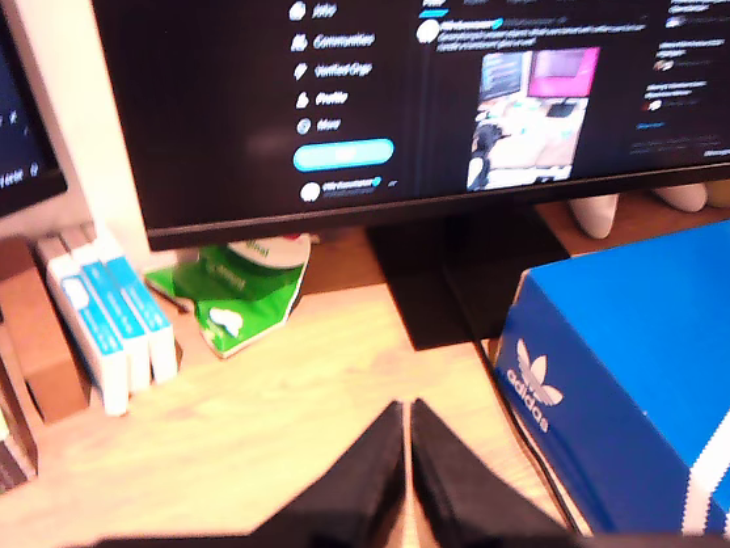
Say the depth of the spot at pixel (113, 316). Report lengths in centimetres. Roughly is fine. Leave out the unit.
45
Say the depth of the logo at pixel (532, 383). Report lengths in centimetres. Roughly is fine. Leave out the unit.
42
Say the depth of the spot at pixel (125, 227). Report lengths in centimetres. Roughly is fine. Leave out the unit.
51
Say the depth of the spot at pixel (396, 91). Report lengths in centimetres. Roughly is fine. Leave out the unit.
37
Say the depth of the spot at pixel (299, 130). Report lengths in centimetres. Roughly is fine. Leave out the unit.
37
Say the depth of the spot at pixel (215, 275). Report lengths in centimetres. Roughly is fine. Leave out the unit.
54
